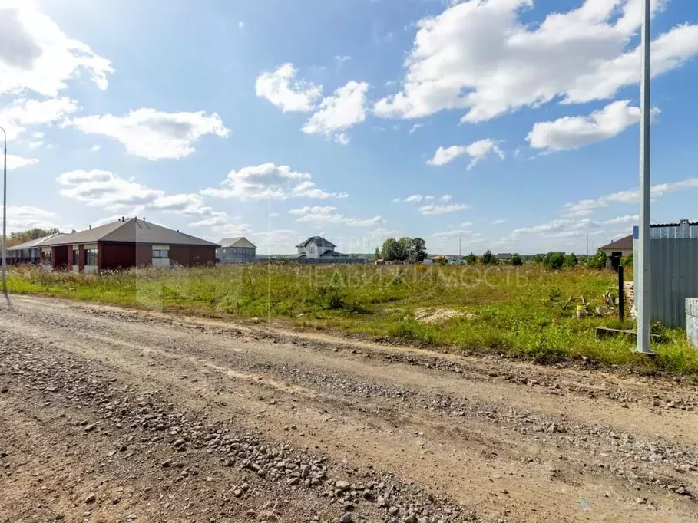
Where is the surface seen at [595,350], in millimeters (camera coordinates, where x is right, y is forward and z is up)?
(3834, 6577, -1401)

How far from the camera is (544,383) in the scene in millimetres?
5339

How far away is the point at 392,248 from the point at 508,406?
7007cm

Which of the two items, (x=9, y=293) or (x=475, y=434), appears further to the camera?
(x=9, y=293)

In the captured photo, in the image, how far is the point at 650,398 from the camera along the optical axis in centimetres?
482

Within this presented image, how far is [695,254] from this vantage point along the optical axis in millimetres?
8592

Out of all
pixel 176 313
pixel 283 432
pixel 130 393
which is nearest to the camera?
pixel 283 432

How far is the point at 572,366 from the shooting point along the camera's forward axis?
6.18 meters

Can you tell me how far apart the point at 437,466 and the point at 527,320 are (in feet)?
23.6

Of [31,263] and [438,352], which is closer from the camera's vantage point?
[438,352]

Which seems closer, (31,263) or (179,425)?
(179,425)

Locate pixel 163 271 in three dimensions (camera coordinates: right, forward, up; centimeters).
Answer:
(-1105, 2404, -64)

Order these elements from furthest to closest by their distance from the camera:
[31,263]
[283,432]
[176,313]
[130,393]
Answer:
1. [31,263]
2. [176,313]
3. [130,393]
4. [283,432]

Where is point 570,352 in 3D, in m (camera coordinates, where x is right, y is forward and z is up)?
(3.47, 6.60, -1.43)

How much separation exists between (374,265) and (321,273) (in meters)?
14.9

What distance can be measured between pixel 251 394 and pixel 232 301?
880 centimetres

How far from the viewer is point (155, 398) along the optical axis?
14.7ft

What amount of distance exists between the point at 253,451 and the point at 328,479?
0.74 metres

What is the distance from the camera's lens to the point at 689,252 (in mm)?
8628

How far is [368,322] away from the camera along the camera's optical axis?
989cm

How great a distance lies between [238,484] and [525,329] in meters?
7.01

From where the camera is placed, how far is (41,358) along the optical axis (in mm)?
6106

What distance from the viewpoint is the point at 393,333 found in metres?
8.28
